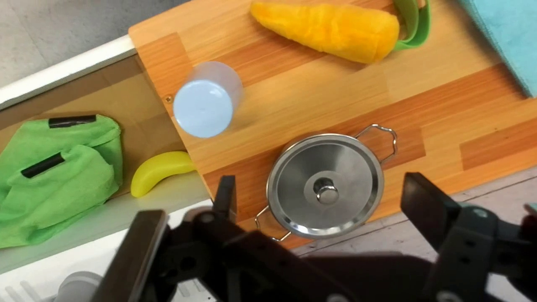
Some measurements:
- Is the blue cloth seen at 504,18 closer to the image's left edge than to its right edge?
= no
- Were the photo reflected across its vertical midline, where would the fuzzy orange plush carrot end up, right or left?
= left
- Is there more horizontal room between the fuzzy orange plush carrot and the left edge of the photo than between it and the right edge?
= yes
